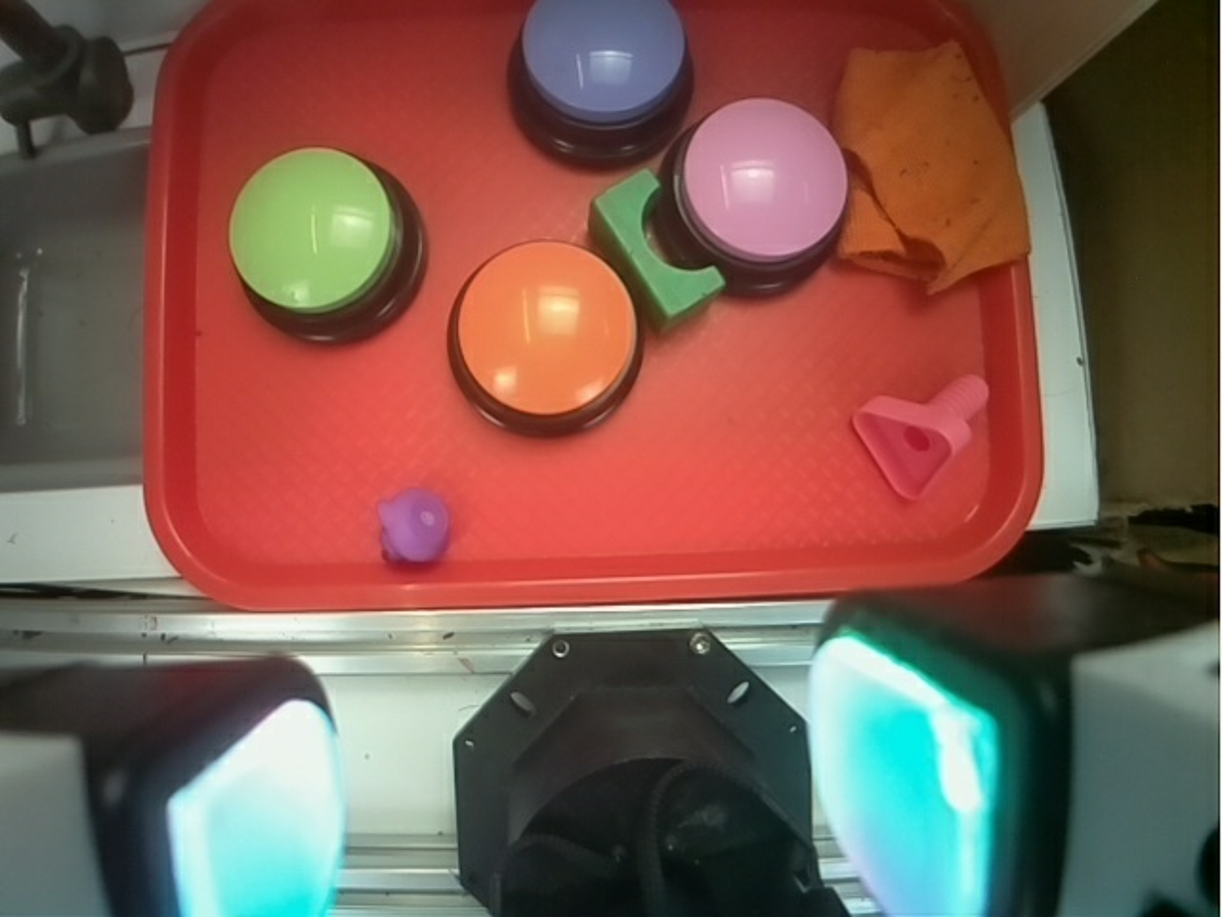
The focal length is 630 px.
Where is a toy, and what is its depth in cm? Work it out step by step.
Location: (413, 524)
Edges: (414, 488), (414, 564)
Span in pixels = 564 − 488 = 76 px
Real span ≈ 3.3 cm
Depth = focal length × real span / span in pixels = 630 × 3.3 / 76 = 27.4 cm
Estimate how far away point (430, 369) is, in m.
0.29
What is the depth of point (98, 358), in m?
0.29
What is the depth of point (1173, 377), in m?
0.27
